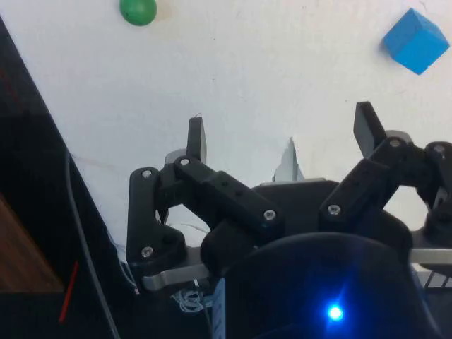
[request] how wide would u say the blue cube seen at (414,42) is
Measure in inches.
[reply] 2.5 inches.
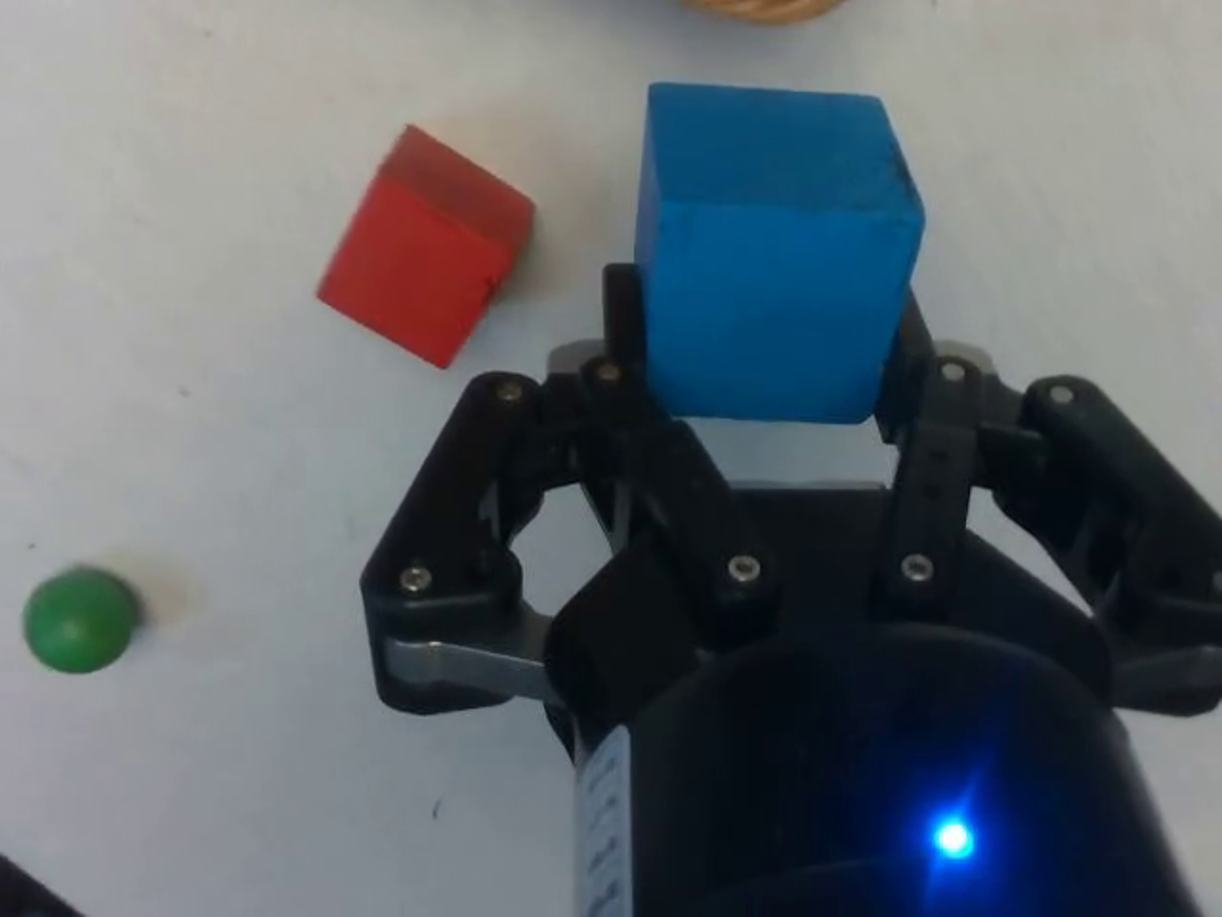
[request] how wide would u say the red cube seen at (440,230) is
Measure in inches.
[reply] 1.9 inches.
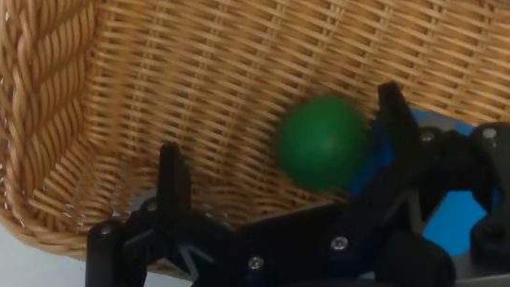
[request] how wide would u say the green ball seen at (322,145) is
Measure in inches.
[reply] 1.7 inches.
